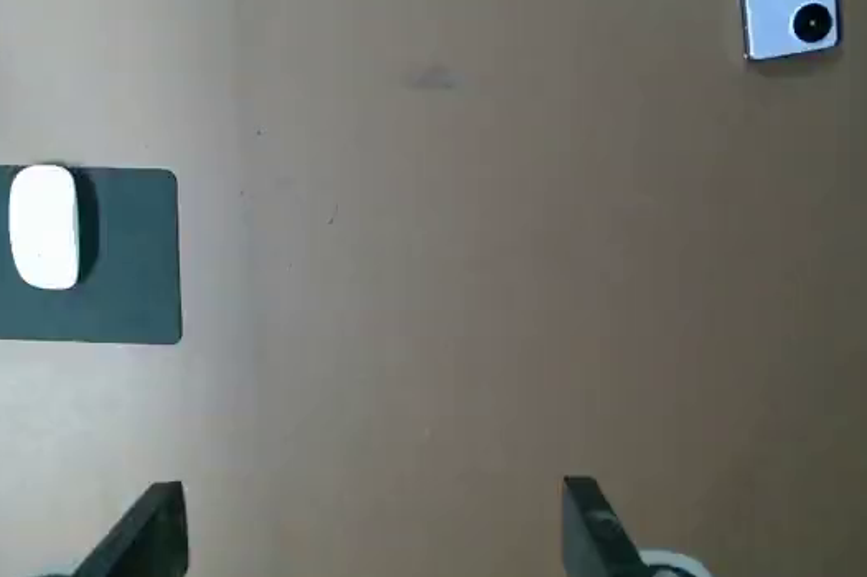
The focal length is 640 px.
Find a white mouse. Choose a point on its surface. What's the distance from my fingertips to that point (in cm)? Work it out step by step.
Where the fingertips would meet: pixel (379, 483), depth: about 15.6 cm
White mouse: pixel (43, 203), depth: about 56.9 cm
Ahead = object depth - fingertip depth = 56.9 - 15.6 = 41.3 cm
Right of the fingertips: about -32.4 cm
Down from the fingertips: about -10.5 cm
Distance = sqrt(ahead^2 + right^2 + down^2) = sqrt(41.3^2 + (-32.4)^2 + (-10.5)^2) = 53.5 cm
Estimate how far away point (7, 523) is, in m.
0.628
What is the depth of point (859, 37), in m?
0.547
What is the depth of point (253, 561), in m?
0.627
